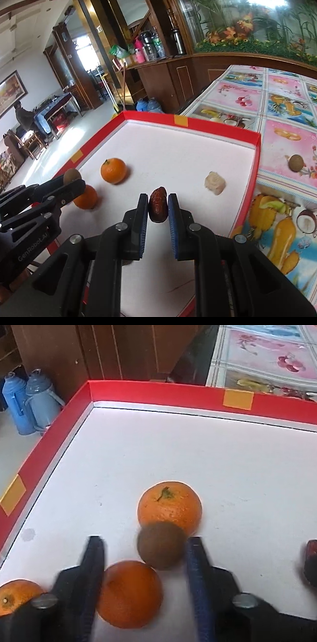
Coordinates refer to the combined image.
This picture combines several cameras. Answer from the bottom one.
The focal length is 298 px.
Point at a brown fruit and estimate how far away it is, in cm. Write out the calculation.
Pixel: (161, 545)
Endpoints: (155, 569), (165, 521)
Apparent span = sqrt((165 - 155)**2 + (569 - 521)**2) = 49 px
True span ~ 2.3 cm
Distance = focal length * true span / apparent span = 298 * 2.3 / 49 = 14.0 cm
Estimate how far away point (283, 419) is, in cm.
23.5
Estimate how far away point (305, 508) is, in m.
0.176
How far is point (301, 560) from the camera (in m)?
0.150
